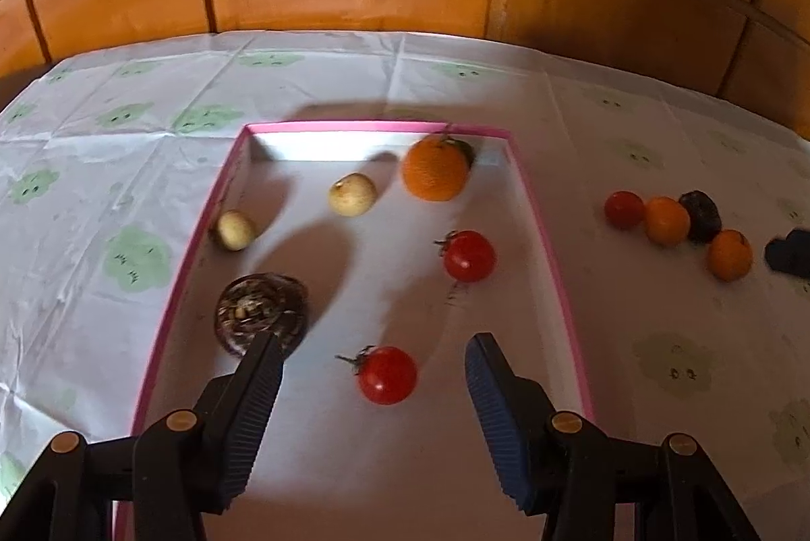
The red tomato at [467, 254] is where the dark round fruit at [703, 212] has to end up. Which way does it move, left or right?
Left.

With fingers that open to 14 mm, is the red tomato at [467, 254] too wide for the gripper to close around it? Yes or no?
Yes.

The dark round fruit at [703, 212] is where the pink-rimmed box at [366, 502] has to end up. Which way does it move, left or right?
Right.

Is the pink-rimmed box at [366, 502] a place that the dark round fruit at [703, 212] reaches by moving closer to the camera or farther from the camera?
Closer.

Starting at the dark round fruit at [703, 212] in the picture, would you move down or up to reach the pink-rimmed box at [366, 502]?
Down.

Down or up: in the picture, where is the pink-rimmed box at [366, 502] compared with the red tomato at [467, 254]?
Down.

